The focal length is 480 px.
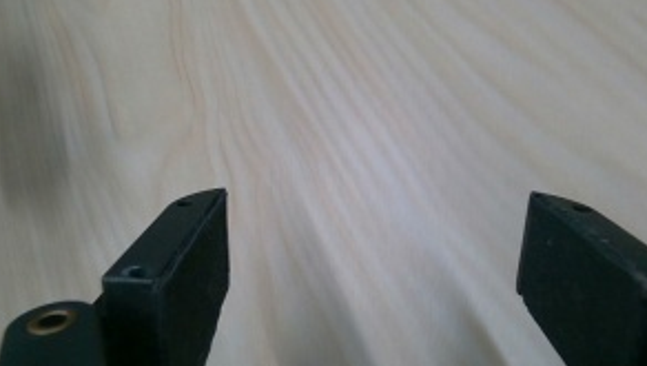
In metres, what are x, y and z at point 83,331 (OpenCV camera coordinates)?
(-0.031, 0.019, 0.061)

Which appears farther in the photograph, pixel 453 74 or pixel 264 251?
pixel 453 74

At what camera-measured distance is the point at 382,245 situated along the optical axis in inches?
5.35

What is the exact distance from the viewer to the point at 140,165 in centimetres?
15.6

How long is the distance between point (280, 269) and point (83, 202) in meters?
0.07

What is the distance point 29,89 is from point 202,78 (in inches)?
2.55

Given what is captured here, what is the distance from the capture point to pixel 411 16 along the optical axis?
188mm

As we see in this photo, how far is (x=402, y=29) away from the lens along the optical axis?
0.603 feet

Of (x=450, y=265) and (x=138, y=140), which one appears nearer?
(x=450, y=265)

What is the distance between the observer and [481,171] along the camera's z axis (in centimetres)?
14.7

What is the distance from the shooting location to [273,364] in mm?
119

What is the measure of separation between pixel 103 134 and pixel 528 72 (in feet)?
0.49

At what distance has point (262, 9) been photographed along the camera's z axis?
0.20 metres

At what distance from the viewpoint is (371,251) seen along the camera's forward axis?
5.31 inches

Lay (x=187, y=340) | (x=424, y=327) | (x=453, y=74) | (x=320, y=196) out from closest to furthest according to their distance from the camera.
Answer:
(x=187, y=340)
(x=424, y=327)
(x=320, y=196)
(x=453, y=74)

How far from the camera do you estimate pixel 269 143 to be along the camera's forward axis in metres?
0.16

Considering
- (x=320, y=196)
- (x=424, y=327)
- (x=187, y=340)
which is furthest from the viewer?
(x=320, y=196)

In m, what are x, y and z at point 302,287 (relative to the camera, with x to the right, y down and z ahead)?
(-0.006, 0.028, 0.130)

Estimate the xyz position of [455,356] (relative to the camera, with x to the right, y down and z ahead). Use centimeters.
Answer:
(3.3, 4.3, 11.8)

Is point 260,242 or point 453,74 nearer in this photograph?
point 260,242

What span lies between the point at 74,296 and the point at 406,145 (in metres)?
0.11

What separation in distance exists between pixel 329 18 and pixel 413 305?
118 millimetres

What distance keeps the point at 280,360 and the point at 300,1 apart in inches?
5.56
